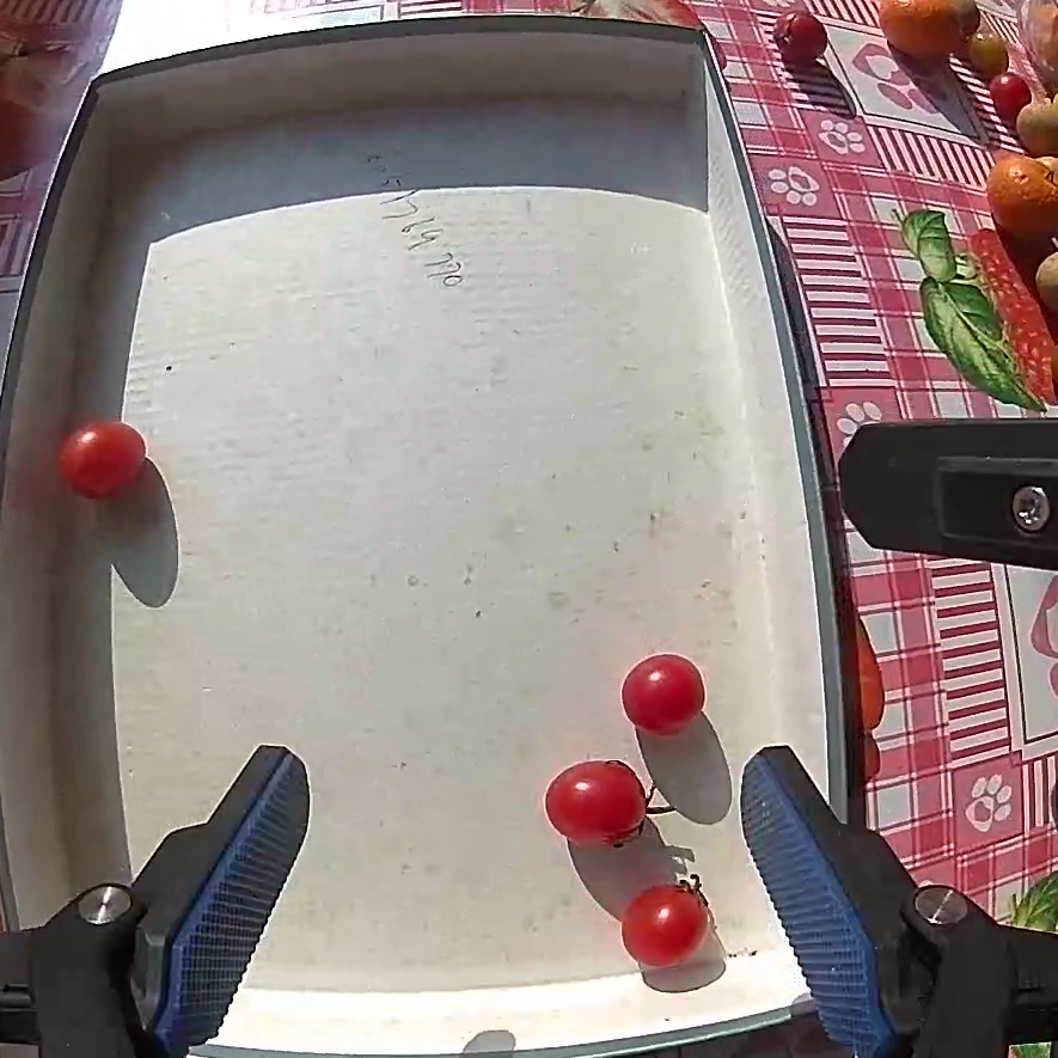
To place the white tray at (487, 439) at the cherry tomato at (666, 686), which direction across the image would it travel, left or right?
A) right
B) left

A

Would a 0.3 inches gap between the fingers be too small for the cherry tomato at (666, 686)?
A) Yes
B) No

A

Regarding the picture, is the white tray at (487, 439) down or up from the red tomato at (592, 805)?
A) down
B) up

B

quick one: in the image, would the cherry tomato at (666, 686) go down or up to get to the white tray at (487, 439)?
A) up
B) down

A

Can you tell me if the red tomato at (592, 805) is too wide for a gripper that opens to 2 inches?
A) No
B) Yes

A

